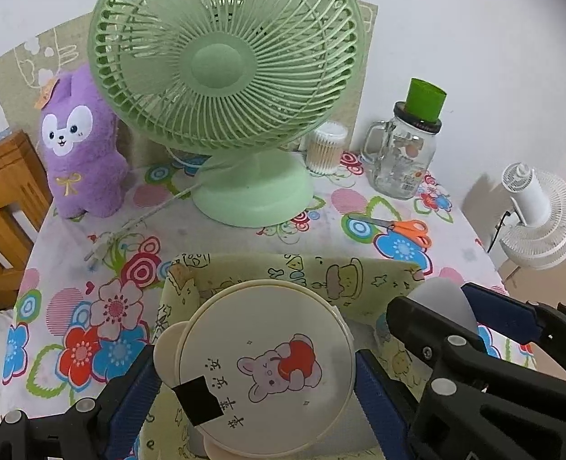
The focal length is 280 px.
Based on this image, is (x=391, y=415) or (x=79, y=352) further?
(x=79, y=352)

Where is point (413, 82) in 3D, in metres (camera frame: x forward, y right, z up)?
(0.306, 0.175, 0.202)

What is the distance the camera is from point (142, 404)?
0.075m

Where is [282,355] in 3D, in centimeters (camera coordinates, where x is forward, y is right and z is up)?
(10.0, 0.0, -4.8)

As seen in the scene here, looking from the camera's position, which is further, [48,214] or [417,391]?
[48,214]

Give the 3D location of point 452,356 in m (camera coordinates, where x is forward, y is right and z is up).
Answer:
(0.067, 0.053, -0.035)

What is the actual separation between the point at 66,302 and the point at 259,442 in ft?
0.987

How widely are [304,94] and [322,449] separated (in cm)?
28.9

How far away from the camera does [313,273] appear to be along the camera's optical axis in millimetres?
208

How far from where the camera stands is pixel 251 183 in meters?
0.370

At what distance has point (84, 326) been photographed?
0.236 meters

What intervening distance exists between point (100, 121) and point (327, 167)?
33.7 cm

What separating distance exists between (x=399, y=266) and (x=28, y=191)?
554mm

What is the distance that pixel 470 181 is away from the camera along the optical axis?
2.142ft

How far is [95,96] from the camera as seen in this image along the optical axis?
0.272m

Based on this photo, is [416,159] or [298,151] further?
[298,151]

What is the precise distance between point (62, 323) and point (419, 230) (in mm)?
490

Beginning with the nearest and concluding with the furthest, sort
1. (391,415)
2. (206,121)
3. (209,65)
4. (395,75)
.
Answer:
(391,415) → (209,65) → (206,121) → (395,75)

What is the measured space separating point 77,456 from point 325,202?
38.6 cm

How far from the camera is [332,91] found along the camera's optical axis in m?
0.207

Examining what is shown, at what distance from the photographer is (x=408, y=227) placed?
1.246 ft

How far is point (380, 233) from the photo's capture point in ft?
1.200

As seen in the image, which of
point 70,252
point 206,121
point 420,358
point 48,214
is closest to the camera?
point 420,358
